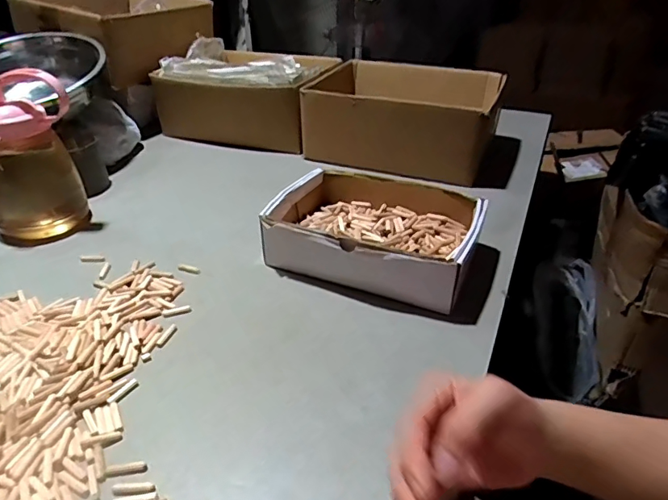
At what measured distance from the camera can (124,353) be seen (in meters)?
0.450

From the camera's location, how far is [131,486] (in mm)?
344

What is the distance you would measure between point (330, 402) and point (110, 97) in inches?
30.52

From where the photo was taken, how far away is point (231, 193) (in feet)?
2.463

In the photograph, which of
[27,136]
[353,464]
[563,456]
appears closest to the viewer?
[563,456]

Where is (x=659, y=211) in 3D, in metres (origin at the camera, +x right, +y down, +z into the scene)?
(0.547, -0.064, 0.793)

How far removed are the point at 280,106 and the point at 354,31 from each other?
74.77 inches

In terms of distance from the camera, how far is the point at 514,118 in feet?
3.260

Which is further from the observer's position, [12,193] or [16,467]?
[12,193]

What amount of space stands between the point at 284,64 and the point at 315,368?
0.642 meters

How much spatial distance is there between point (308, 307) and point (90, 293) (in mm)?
247

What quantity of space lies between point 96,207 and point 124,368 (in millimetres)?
359

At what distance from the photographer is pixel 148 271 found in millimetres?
564

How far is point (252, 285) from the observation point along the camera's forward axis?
1.796ft

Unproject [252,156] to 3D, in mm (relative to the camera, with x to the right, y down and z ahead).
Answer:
(-153, -176, 892)

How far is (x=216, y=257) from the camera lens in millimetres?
603

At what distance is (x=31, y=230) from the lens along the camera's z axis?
0.639 meters

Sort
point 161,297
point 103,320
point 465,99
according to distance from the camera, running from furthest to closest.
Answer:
point 465,99
point 161,297
point 103,320

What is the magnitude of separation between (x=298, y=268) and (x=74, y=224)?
340 mm

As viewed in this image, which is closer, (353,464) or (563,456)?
(563,456)

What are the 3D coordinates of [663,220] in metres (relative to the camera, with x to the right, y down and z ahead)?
(0.543, -0.049, 0.778)

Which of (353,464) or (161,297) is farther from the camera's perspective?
(161,297)

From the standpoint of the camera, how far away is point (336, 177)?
2.198ft
